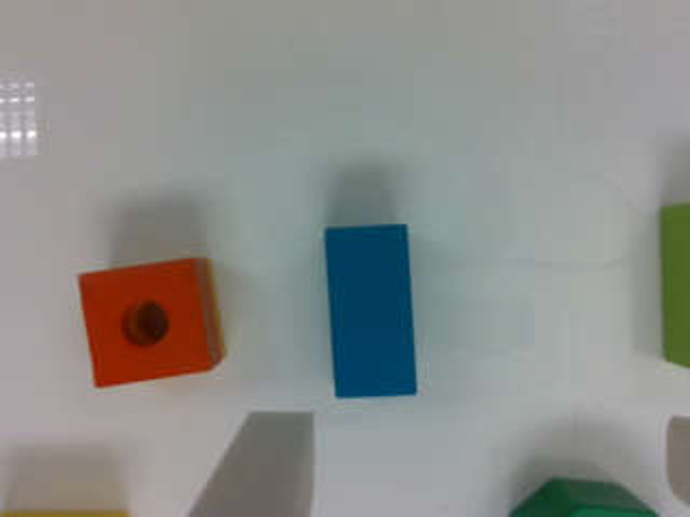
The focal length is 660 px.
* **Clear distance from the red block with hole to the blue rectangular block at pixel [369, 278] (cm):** 4.1
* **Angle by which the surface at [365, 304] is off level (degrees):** 0
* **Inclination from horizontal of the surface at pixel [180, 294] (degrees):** 0
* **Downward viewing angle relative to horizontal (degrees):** 90
